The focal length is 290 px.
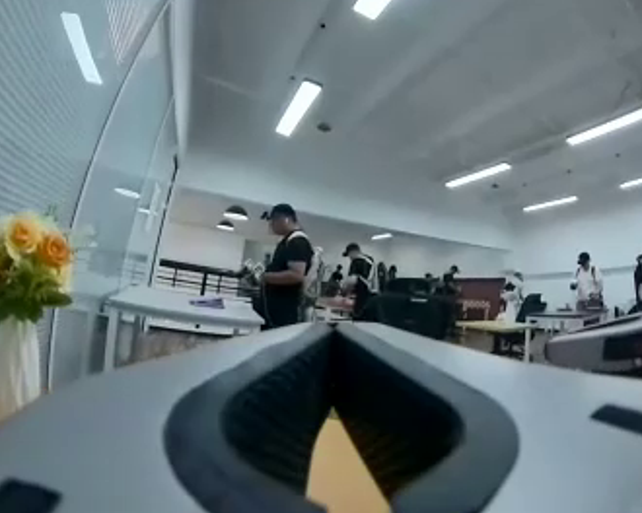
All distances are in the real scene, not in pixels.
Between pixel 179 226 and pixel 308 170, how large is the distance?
9.538 feet

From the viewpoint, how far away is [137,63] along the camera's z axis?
3.495 ft

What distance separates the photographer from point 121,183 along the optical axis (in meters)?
1.456

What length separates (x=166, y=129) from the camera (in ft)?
7.427

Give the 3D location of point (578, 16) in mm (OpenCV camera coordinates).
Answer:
(2723, -2302, 1743)

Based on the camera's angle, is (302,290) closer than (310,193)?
Yes

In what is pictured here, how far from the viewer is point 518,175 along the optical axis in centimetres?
536.6

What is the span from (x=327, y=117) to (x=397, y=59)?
5.327 ft

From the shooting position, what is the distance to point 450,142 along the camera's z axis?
15.285 feet

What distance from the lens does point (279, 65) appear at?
3.183 meters

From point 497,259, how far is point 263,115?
6.082 metres

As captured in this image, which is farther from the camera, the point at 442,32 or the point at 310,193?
the point at 310,193

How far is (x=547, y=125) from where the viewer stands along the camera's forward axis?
3.689 metres

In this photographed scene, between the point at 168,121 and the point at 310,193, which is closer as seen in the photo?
the point at 168,121

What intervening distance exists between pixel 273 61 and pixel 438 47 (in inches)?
80.63

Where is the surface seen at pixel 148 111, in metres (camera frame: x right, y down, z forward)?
(-1.110, -0.865, 1.552)

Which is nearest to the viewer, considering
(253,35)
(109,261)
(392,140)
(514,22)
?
(109,261)

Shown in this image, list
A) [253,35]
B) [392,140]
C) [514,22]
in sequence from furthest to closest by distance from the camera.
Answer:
[392,140] → [253,35] → [514,22]

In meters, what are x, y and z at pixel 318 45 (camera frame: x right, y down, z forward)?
(-0.047, -2.415, 2.813)

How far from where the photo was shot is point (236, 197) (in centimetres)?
451.6

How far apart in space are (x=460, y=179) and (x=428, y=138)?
904 millimetres

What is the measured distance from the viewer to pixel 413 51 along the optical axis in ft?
9.015

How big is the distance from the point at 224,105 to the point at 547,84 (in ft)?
15.739
